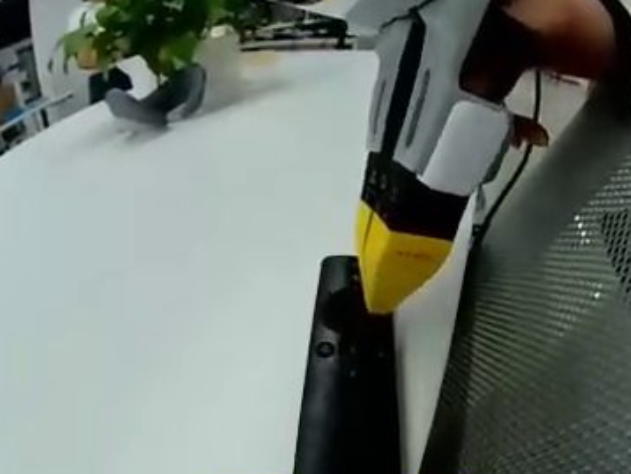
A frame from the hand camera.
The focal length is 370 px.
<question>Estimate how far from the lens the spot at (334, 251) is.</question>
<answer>23.6 centimetres</answer>
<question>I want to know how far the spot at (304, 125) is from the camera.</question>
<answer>46.5 centimetres</answer>
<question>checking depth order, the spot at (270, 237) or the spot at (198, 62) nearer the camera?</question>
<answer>the spot at (270, 237)</answer>
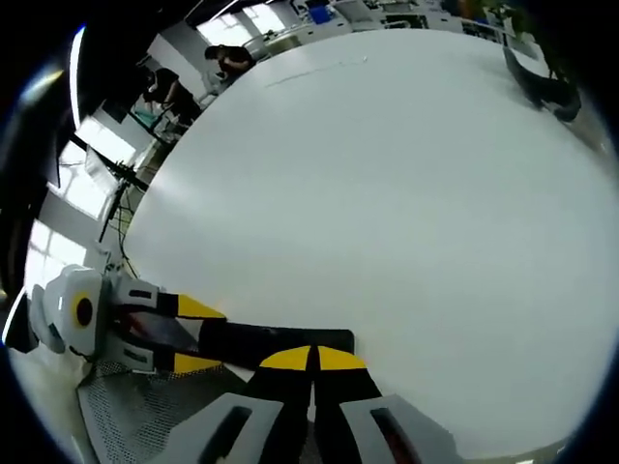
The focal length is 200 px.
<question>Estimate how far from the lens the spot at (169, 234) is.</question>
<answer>31.6 centimetres</answer>
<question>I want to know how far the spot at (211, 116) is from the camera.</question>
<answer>55.4 centimetres</answer>
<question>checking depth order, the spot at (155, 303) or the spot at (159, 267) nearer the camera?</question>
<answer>the spot at (155, 303)</answer>
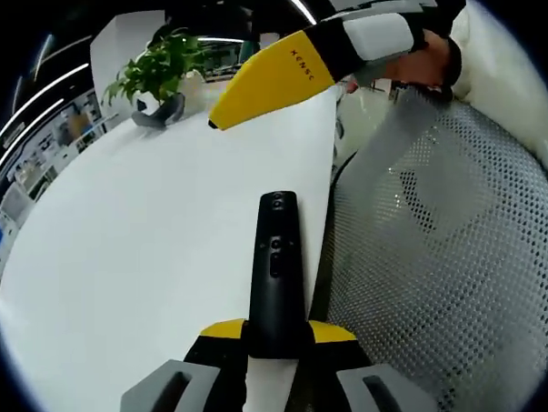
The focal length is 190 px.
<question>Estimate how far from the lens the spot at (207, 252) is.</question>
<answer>16.5 centimetres</answer>
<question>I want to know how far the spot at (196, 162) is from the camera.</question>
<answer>28.5 centimetres</answer>
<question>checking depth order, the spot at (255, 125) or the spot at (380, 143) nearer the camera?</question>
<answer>the spot at (380, 143)</answer>
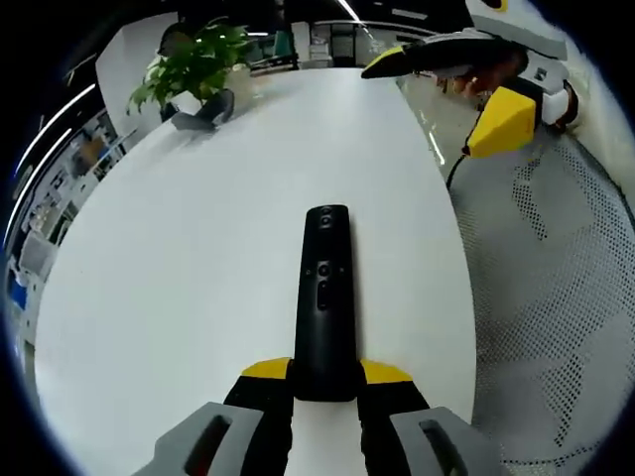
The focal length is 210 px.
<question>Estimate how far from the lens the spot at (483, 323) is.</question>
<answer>13.0 centimetres</answer>
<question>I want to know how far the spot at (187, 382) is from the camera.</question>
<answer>11.5 centimetres</answer>
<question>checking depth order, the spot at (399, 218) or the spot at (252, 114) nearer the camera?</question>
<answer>the spot at (399, 218)</answer>
